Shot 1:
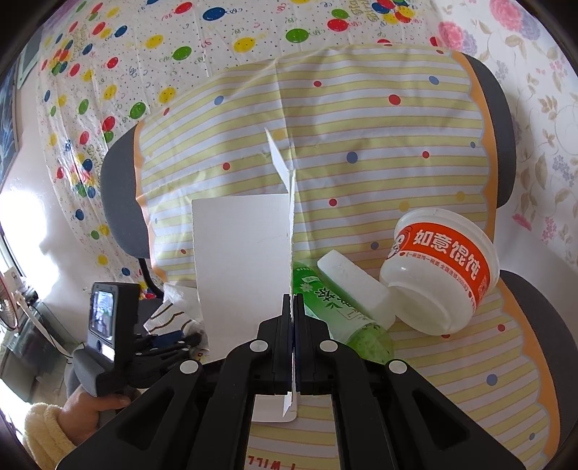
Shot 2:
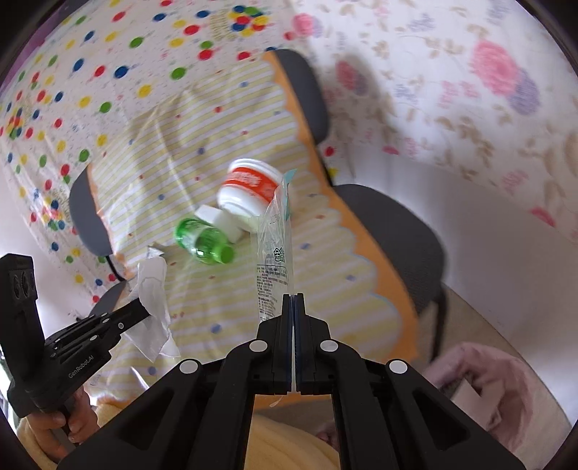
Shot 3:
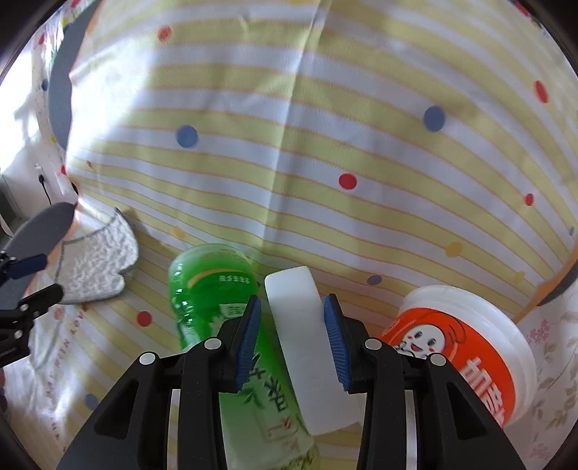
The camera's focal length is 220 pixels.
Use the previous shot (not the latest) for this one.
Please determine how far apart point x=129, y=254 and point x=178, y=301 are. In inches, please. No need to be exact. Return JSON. {"answer_in": 12}
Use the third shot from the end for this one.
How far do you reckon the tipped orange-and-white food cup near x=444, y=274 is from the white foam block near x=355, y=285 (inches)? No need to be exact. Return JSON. {"answer_in": 4}
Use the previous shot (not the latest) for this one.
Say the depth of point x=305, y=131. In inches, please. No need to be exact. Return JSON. {"answer_in": 17}
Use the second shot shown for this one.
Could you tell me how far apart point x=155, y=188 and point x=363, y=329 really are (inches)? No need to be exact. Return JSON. {"answer_in": 19}
